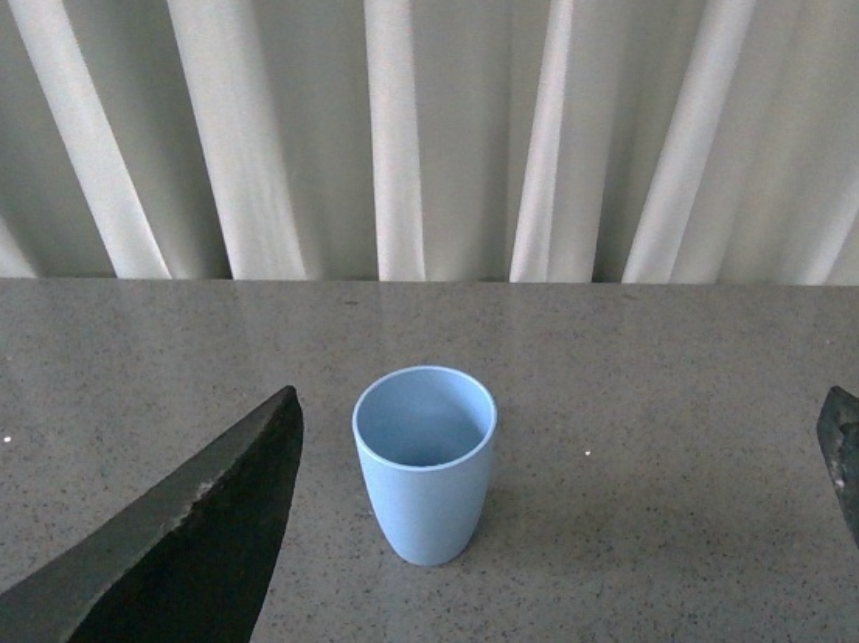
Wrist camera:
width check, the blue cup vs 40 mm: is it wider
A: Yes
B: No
A
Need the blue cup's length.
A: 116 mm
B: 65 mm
A
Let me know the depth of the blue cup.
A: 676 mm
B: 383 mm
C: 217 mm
B
